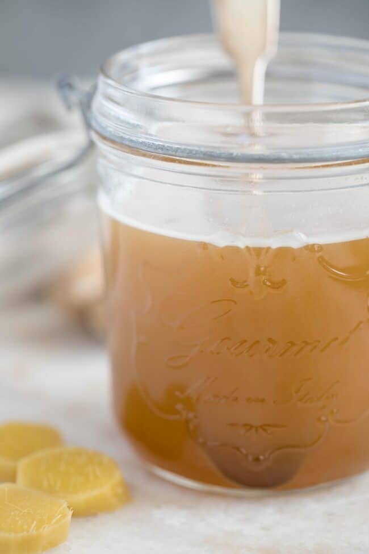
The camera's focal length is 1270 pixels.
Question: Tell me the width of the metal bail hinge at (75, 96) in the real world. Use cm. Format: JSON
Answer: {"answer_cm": 1.1}

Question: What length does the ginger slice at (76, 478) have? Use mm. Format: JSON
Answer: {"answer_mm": 33}

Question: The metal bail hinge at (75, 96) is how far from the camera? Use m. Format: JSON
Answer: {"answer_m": 0.415}

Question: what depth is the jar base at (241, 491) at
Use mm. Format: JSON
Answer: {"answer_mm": 383}

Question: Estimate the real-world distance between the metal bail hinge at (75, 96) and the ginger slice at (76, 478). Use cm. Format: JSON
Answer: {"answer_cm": 12.5}

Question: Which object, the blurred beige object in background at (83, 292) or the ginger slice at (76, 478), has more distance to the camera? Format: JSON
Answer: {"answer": "blurred beige object in background"}

